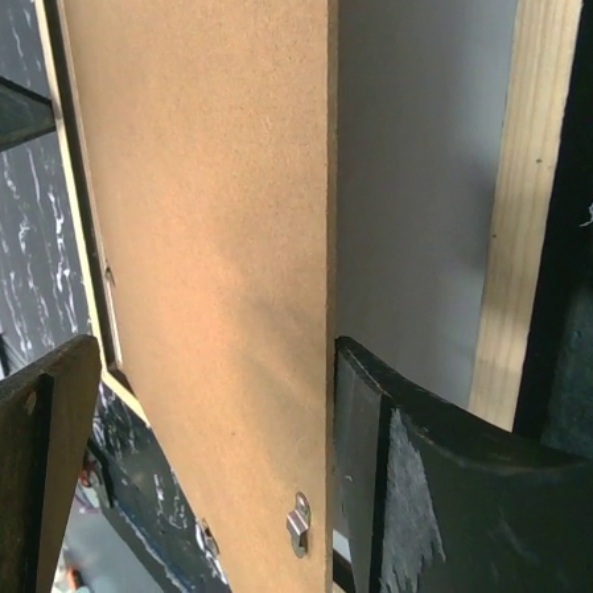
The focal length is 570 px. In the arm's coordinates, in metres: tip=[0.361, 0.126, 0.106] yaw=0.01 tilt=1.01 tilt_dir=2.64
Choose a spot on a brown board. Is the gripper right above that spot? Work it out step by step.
Brown board: at (201, 37)
Spot straight below the gripper: (286, 319)
Offset right in the picture ≈ -0.057 m
Offset up in the picture ≈ 0.073 m
Picture right, in the arm's axes = (cos(yaw), sin(yaw)) = (cos(0.01), sin(0.01)) = (1.000, 0.010)
Picture up, in the arm's axes = (-sin(yaw), cos(yaw)) = (-0.010, 1.000)
Move = offset right × picture right + offset up × picture up = -0.057 × (1.000, 0.010) + 0.073 × (-0.010, 1.000) = (-0.058, 0.072) m
Target = tip + move = (0.361, 0.126) + (-0.058, 0.072) = (0.303, 0.198) m
Length of the move = √((-0.058)² + 0.072²) = 0.092 m
Lined up (within 0.02 m)? 0.092 ≥ 0.02, so no
